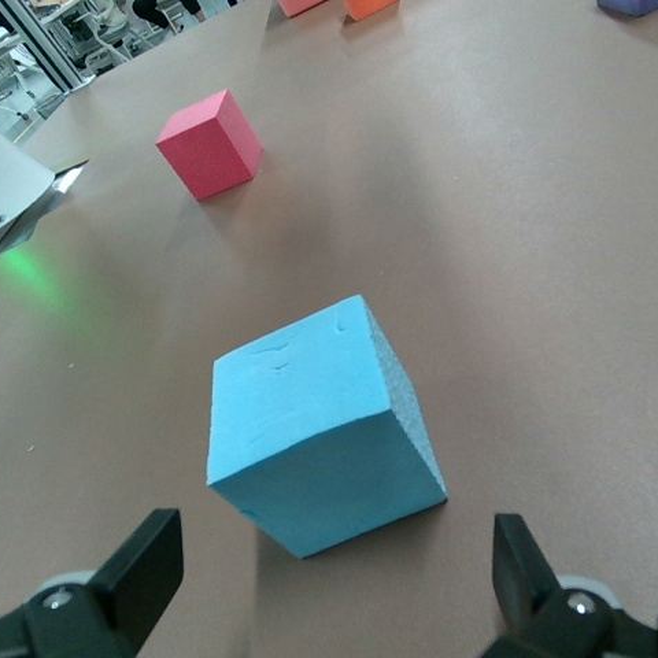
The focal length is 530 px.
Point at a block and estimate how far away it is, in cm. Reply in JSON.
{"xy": [324, 458], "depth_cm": 16.5}
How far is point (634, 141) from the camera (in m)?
0.292
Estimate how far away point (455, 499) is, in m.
0.193
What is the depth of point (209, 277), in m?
0.370
